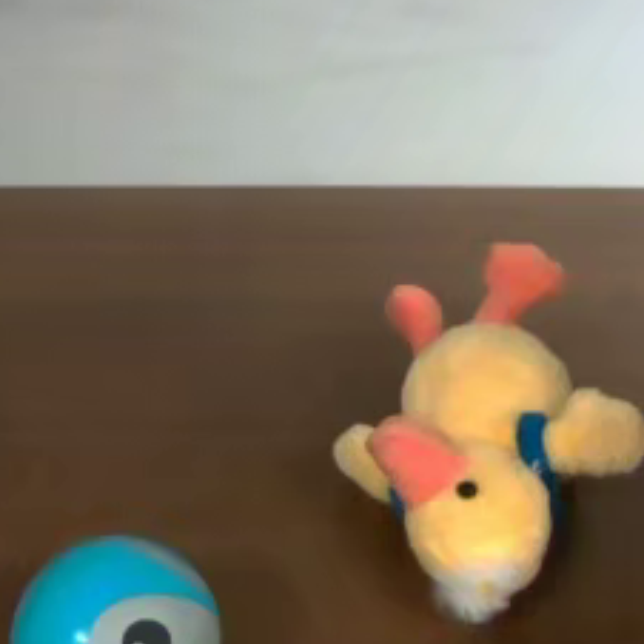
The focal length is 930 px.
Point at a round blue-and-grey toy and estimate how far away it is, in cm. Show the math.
Pixel: (115, 631)
Edges: (12, 642), (217, 642)
Span in the image = 217 - 12 = 205 px
True span ≈ 5.6 cm
Depth = focal length × true span / span in the image = 930 × 5.6 / 205 = 25.4 cm
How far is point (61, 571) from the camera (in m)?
0.259
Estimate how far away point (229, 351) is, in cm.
45.7
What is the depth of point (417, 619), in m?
0.317
